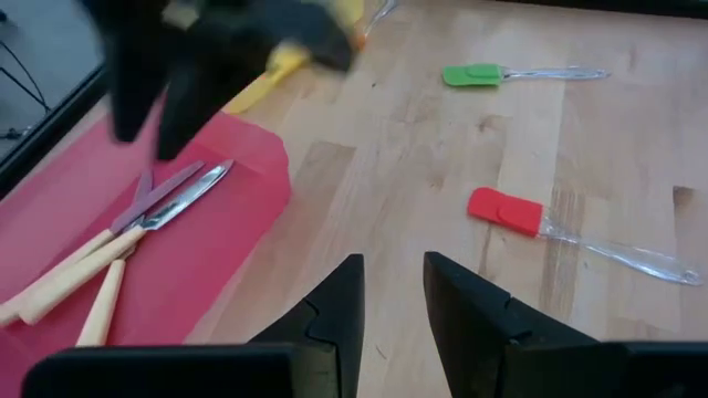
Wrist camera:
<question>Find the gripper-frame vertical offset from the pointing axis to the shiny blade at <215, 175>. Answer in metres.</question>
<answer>0.042 metres down</answer>
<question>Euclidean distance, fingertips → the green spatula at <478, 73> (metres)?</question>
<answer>0.351 metres</answer>
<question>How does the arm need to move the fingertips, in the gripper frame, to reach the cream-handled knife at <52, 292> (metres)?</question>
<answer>0.262 metres left / 0.114 metres down / 0.153 metres forward</answer>
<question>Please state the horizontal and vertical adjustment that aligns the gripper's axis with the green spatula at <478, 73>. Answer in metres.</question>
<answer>0.123 metres right / 0.055 metres up</answer>
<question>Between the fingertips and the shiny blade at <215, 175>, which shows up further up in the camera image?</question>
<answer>the shiny blade at <215, 175></answer>
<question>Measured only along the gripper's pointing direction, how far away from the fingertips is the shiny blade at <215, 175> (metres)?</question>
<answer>0.254 metres</answer>
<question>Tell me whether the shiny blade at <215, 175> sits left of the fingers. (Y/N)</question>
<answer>Y</answer>
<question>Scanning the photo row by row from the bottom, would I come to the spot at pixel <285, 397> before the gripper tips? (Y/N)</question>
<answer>Y</answer>
